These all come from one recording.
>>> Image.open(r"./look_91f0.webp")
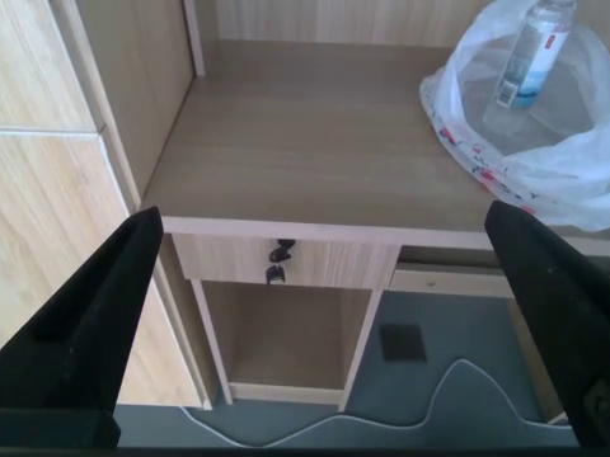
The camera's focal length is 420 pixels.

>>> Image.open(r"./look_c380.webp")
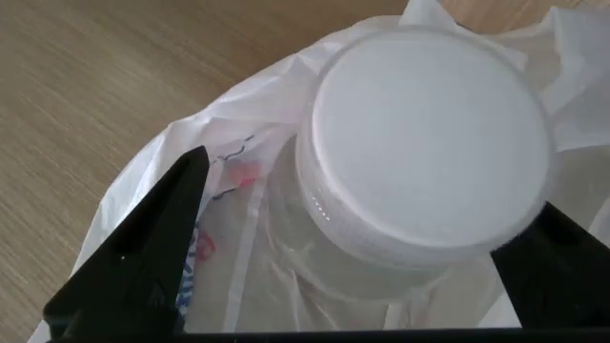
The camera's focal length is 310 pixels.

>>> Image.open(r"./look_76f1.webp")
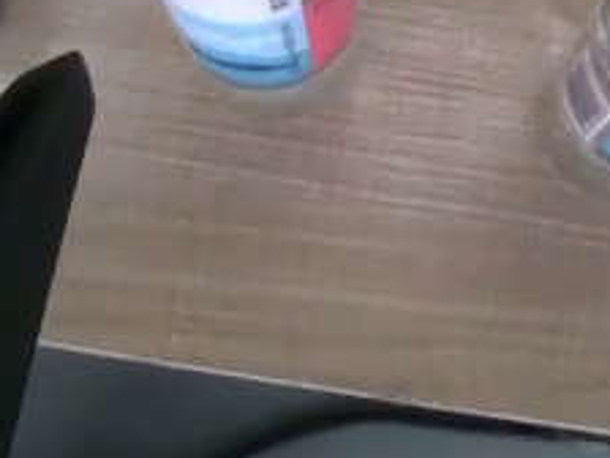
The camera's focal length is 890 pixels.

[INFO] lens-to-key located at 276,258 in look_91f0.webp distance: 52.9cm
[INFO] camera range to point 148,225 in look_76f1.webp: 31.5cm
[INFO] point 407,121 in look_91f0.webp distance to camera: 63.8cm
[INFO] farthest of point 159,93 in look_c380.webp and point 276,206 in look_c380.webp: Point 159,93 in look_c380.webp
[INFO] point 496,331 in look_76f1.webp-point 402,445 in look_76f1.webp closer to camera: Point 496,331 in look_76f1.webp
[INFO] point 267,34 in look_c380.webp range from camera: 28.4cm
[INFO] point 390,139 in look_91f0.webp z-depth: 60.8cm
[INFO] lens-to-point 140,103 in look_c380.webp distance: 26.2cm
